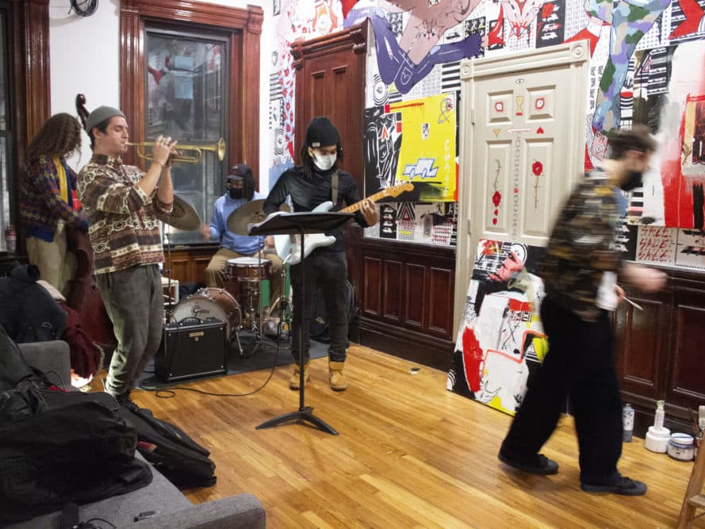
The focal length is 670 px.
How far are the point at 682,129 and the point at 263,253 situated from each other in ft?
11.3

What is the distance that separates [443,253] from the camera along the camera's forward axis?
4897mm

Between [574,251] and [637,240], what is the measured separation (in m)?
1.12

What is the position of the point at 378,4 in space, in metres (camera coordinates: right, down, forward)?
(0.21, -2.09, 5.42)

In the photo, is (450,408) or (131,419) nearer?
(131,419)

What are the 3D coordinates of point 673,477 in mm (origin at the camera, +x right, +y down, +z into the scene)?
(1519, 1009, 3214)

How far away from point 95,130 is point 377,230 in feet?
8.96

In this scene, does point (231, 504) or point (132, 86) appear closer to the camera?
point (231, 504)

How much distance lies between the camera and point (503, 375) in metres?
4.10

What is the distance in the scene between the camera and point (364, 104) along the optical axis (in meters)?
5.58

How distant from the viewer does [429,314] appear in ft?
16.6

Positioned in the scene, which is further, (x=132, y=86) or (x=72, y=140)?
(x=132, y=86)

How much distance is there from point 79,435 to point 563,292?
1.95 meters

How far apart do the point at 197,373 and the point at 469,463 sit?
2171 millimetres

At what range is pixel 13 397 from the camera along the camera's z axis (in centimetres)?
213

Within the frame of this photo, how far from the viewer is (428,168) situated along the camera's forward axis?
16.3 feet

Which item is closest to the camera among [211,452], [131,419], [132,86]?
[131,419]

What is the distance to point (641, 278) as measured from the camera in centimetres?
270

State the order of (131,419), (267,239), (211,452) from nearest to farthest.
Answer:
1. (131,419)
2. (211,452)
3. (267,239)

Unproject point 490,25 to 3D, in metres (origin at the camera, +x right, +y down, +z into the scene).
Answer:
(0.92, -1.60, 4.52)

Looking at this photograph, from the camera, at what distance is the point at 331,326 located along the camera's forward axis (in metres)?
4.40

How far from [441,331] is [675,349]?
175cm

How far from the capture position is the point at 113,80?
235 inches
